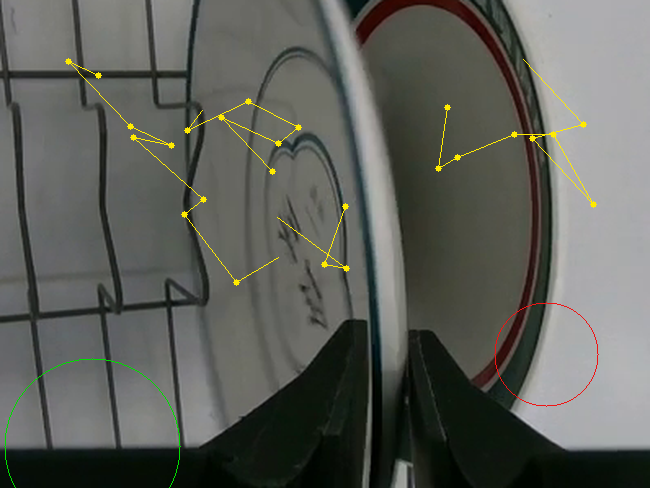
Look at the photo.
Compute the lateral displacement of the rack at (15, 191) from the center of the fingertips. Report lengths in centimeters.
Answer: 17.6 centimetres to the left.
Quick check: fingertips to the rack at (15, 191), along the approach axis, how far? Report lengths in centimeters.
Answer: About 14.0 centimetres.
